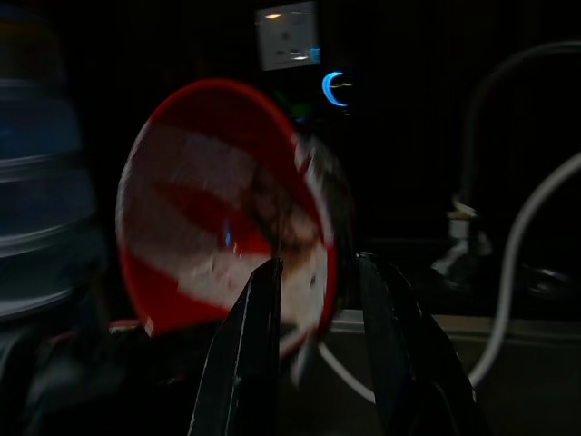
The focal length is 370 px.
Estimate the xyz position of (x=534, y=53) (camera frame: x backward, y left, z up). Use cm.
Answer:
(-36.8, -24.7, 16.0)

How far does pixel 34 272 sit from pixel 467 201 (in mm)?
572

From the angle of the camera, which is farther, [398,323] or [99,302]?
[99,302]

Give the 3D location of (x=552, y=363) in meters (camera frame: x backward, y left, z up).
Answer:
(-0.411, -0.297, -0.171)

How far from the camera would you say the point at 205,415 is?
6.1cm

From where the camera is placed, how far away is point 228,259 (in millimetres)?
213

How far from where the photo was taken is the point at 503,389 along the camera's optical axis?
0.425 m

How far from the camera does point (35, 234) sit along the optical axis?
19.48 inches

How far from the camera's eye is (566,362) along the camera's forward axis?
0.407 meters

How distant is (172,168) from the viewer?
19.8cm

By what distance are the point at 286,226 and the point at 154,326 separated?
0.285ft

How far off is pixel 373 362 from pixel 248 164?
145 mm

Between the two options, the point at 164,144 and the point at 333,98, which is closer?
the point at 164,144

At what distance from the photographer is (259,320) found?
0.077 metres

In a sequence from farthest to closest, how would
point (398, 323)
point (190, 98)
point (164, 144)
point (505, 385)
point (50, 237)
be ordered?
point (50, 237) > point (505, 385) > point (164, 144) > point (190, 98) > point (398, 323)

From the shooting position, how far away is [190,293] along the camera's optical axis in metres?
0.206

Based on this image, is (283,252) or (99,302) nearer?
(283,252)

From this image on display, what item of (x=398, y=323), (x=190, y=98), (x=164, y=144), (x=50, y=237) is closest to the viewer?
(x=398, y=323)

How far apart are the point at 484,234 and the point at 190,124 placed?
37.0cm

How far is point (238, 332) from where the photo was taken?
0.243 feet

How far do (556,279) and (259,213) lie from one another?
1.433 feet

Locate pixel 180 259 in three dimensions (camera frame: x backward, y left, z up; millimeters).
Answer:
(-211, 62, -27)

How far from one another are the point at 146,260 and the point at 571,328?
46.5 centimetres
